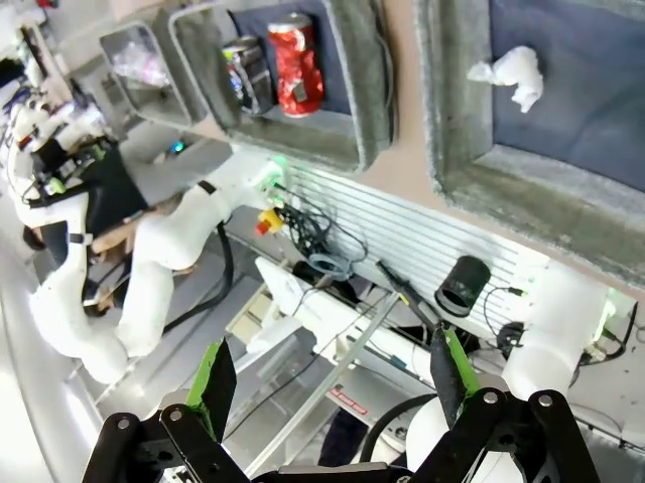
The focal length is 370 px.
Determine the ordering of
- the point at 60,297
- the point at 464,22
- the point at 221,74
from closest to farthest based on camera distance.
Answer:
1. the point at 464,22
2. the point at 221,74
3. the point at 60,297

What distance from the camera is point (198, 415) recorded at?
9.6cm

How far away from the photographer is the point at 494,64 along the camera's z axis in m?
0.269

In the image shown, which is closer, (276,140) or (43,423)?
(276,140)

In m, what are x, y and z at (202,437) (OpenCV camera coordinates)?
(-0.031, 0.050, 0.086)

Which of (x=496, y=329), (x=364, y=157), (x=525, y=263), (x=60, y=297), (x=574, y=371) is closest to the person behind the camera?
(x=364, y=157)

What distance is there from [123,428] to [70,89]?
93.29 inches

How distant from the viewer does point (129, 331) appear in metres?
0.805

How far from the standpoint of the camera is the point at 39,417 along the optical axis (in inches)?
85.22

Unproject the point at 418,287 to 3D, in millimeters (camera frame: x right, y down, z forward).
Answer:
(249, 93, 910)

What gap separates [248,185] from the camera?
911 millimetres

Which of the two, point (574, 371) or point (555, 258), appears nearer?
point (555, 258)

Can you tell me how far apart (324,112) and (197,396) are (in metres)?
0.444

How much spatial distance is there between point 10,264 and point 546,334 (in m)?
6.366

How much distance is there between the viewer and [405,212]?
755 mm

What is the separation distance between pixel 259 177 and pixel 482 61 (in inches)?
27.92

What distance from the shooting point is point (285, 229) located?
1200mm

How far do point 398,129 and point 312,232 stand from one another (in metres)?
0.660

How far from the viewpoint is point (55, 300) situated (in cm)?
68.6

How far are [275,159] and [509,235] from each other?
65.4 centimetres

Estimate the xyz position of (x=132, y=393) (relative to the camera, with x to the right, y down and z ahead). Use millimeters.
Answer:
(-2035, 1553, 3426)

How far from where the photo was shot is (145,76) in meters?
0.606

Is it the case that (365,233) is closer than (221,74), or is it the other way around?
(221,74)
